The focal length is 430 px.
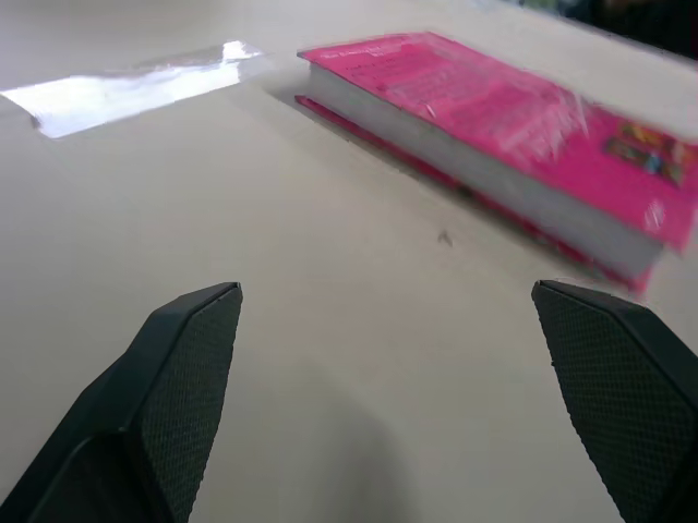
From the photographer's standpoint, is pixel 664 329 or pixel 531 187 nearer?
pixel 664 329

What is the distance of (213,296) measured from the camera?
8.7cm

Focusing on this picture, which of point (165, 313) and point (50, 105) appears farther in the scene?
point (50, 105)

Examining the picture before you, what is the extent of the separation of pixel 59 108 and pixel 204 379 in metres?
0.194

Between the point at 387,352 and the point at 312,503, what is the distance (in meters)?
0.053

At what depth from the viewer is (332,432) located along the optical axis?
0.116 m

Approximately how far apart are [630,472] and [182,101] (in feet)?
0.794

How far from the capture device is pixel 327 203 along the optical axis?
19.4cm

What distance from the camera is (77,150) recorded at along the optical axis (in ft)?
0.606

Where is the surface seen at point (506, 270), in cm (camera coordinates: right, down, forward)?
(6.8, 0.3, 18.7)

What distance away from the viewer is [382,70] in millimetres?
243

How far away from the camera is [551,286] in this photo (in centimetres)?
9.8

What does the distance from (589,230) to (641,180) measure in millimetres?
44

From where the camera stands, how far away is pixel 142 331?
0.071 metres

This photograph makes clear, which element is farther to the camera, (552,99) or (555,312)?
(552,99)

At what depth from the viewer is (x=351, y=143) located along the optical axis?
23.5 cm

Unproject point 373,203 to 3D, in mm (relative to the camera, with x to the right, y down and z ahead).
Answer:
(11, -28, 202)
